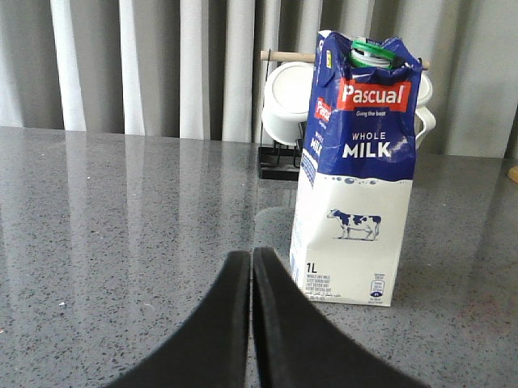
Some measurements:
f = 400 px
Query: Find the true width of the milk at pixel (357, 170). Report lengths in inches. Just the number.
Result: 3.6
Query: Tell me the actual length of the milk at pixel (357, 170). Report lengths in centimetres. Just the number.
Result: 19.3
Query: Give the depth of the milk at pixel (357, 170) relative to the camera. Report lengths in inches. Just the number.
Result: 10.5
